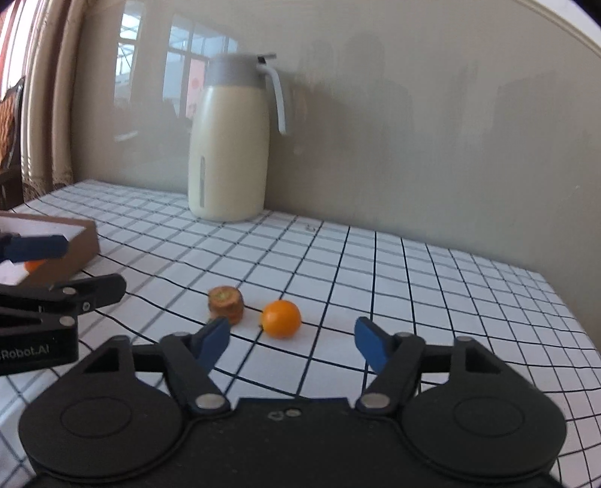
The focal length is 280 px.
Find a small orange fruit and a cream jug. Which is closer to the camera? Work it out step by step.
Small orange fruit: at (281, 318), depth ≈ 22.5 cm
Cream jug: at (229, 150), depth ≈ 39.3 cm
Compare the depths: 22.5 < 39.3
Closer to the camera: small orange fruit
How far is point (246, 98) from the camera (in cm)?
36.8
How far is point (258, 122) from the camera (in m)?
0.39
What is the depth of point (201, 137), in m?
0.39
